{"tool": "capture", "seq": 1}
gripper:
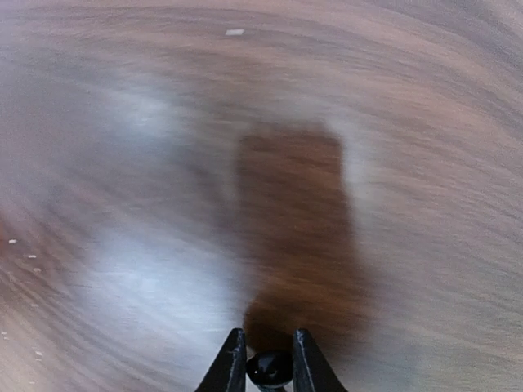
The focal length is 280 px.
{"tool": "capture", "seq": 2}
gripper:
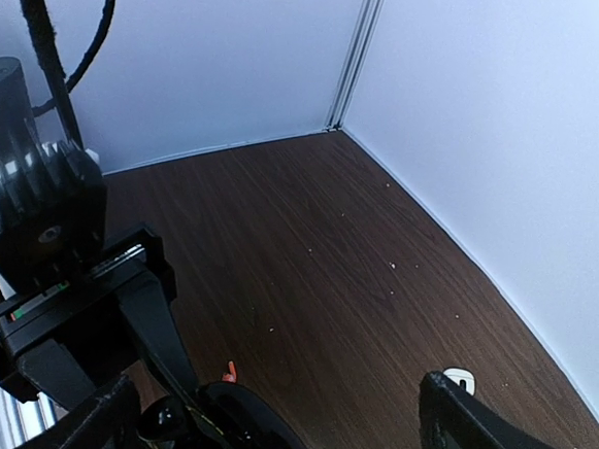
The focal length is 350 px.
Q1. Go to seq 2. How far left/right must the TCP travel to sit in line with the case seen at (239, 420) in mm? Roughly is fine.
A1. left by 13

